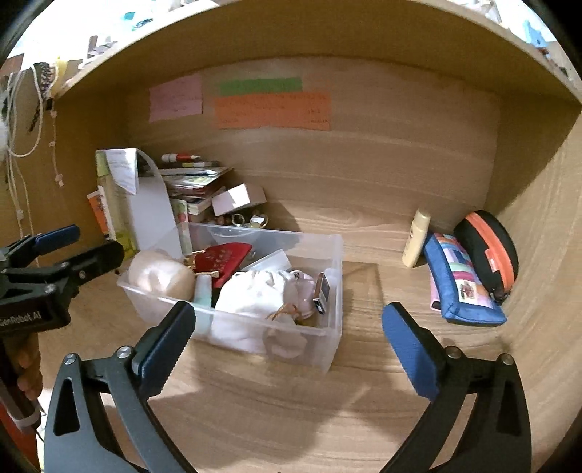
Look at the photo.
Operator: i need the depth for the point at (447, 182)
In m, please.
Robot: Around 0.314 m
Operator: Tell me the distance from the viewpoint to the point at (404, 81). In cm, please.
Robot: Around 25.2 cm
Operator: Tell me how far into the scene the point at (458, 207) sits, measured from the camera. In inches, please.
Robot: Around 12.9 in
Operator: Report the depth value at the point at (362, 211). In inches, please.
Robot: Around 15.3 in
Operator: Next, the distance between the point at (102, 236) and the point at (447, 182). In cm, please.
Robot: Around 71.3 cm
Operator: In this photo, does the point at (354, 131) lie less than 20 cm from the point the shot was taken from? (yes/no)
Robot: No
